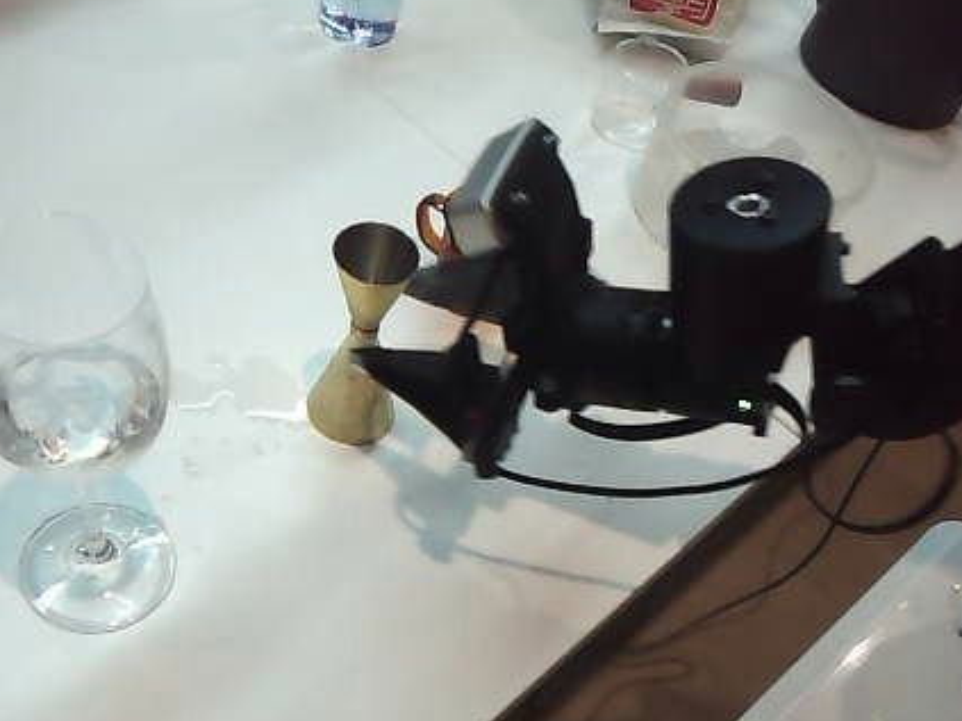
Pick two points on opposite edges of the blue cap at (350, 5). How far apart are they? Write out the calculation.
True size: about 6.4 cm
Endpoints: (317, 5), (401, 5)
Size in pixels = 401 - 317 = 84 px
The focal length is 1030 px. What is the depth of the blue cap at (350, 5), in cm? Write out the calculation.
Distance = focal length * true size / size in pixels = 1030 * 6.4 / 84 = 78.5 cm
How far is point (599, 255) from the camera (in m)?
0.722
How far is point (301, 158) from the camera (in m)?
0.723
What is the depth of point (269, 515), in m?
0.560
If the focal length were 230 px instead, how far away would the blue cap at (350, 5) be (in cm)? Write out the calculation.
Distance = focal length * true size / size in pixels = 230 * 6.4 / 84 = 17.5 cm
